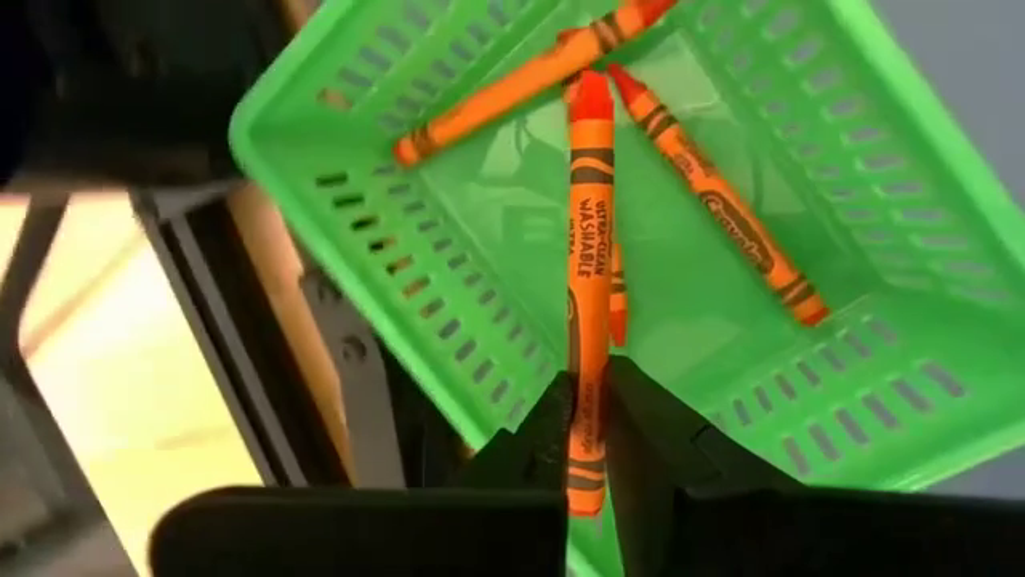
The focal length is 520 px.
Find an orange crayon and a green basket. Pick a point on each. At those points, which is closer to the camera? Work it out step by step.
Orange crayon: pixel (724, 202), depth ≈ 14.2 cm
Green basket: pixel (873, 401), depth ≈ 12.1 cm
Comparison: 12.1 < 14.2
Closer to the camera: green basket
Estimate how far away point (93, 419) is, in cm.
23.7
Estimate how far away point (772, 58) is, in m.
0.11
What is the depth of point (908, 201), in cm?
10.4
